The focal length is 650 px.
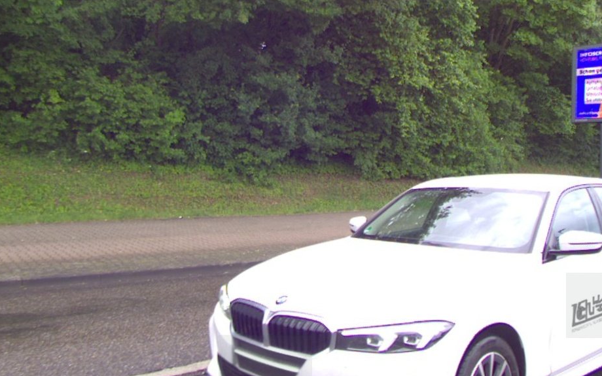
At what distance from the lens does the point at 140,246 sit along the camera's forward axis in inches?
423

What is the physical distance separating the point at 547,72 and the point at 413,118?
15368 mm

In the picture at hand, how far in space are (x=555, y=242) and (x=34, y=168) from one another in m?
14.8

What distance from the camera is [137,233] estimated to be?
40.4ft

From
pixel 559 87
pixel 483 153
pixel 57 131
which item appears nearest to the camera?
pixel 57 131

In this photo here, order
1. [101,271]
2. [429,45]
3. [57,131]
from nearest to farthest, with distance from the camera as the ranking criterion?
[101,271] → [57,131] → [429,45]

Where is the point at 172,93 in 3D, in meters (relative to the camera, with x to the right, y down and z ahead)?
(-4.12, -2.92, 20.59)

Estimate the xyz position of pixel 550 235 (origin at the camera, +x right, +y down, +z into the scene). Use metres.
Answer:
(1.57, 0.29, 4.18)

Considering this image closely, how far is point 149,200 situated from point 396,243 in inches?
530

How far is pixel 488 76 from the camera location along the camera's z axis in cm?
2534

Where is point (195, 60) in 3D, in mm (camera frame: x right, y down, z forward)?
(-3021, -3533, 18465)

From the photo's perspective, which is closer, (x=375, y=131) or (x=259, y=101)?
(x=259, y=101)

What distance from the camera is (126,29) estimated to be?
71.9 ft

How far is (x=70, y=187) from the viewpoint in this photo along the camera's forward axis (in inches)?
639

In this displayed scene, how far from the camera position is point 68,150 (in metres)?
17.3

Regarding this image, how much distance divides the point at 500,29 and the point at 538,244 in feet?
86.5

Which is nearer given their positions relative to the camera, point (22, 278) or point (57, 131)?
point (22, 278)

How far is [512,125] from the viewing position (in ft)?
93.8

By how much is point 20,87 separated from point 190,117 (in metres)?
4.82

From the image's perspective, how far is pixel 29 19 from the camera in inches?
538

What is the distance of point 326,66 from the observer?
2089 centimetres

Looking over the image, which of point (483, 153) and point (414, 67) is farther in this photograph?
point (483, 153)

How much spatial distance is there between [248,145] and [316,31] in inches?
179
